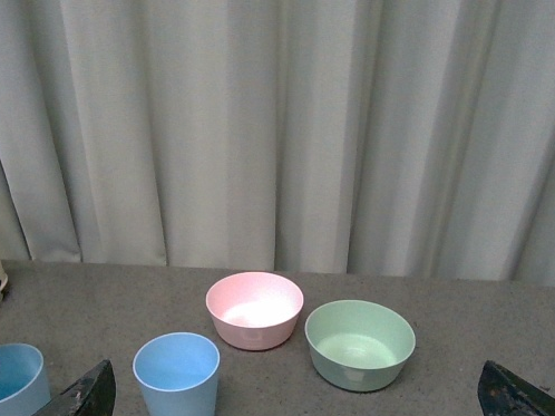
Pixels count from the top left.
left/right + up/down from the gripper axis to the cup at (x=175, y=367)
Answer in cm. left 8.3, down 22.6
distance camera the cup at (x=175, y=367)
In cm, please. 43.2
